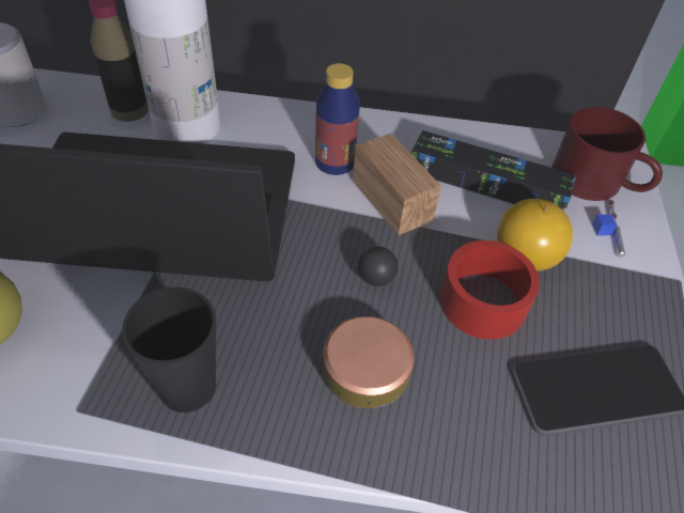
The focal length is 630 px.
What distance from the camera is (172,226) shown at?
1.930 feet

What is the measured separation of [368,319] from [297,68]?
58.7 cm

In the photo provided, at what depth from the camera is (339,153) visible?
0.764m

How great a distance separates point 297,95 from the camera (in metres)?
1.091

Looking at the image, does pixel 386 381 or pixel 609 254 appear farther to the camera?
pixel 609 254

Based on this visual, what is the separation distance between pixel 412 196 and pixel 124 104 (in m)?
0.404

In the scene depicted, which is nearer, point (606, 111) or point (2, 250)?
point (2, 250)

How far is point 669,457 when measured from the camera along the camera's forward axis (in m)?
0.570

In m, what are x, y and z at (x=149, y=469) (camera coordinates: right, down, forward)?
(-0.172, 0.190, 0.561)

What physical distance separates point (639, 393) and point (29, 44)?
1.074 m

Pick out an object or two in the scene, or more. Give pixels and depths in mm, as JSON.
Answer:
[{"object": "cup", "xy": [174, 337], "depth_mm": 572}, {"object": "cube", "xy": [604, 224], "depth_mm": 733}, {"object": "box", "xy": [492, 171], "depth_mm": 757}]

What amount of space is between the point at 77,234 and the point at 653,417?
0.578m

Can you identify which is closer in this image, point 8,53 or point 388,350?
point 388,350

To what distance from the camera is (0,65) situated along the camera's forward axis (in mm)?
751

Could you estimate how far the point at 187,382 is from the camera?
522 millimetres

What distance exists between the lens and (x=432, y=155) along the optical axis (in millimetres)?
770

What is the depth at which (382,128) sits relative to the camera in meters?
0.855

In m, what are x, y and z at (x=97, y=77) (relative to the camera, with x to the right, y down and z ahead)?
(-0.349, -0.256, 0.897)
